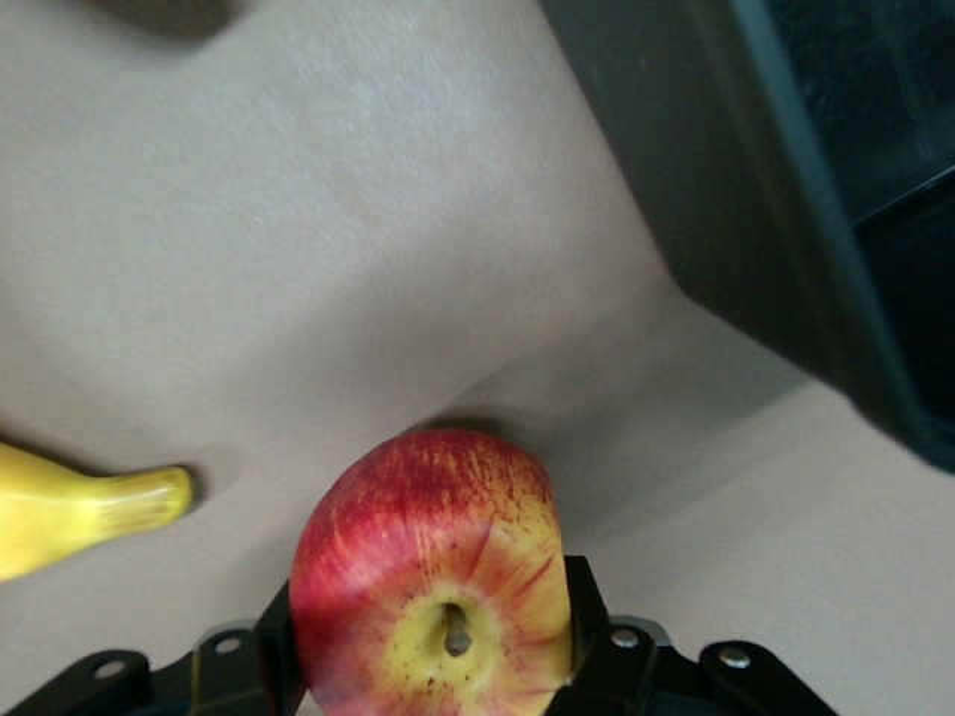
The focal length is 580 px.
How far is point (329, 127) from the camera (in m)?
0.160
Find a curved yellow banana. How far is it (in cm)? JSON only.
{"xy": [57, 510], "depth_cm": 16.1}
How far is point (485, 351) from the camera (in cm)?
17.7
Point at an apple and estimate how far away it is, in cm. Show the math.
Position in the image: (429, 600)
Edge pixels: (291, 572), (564, 572)
Apparent size = 564 - 291 = 273 px
Physical size ≈ 6.2 cm
Depth = focal length * physical size / apparent size = 580 * 6.2 / 273 = 13.2 cm
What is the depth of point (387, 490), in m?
0.134
